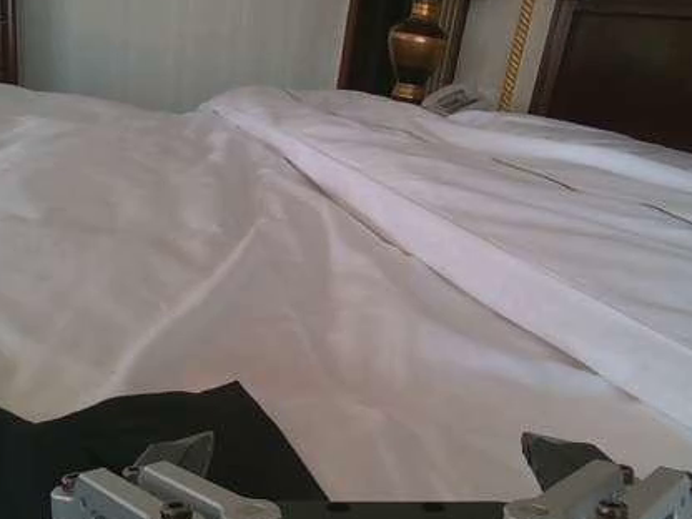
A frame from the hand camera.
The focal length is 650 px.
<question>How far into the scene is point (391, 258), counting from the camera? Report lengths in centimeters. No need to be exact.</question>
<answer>Roughly 64 centimeters.</answer>
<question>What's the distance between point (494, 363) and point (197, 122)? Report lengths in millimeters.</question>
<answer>That's roughly 995 millimeters.</answer>
